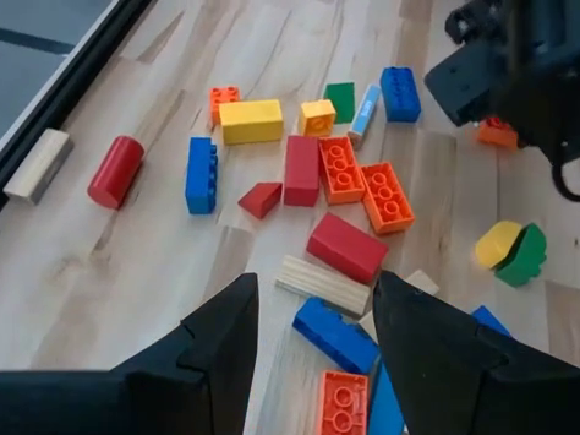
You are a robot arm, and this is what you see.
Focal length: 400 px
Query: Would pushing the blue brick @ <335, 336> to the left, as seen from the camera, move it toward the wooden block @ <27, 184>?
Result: yes
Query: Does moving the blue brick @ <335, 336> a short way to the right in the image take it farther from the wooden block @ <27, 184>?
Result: yes
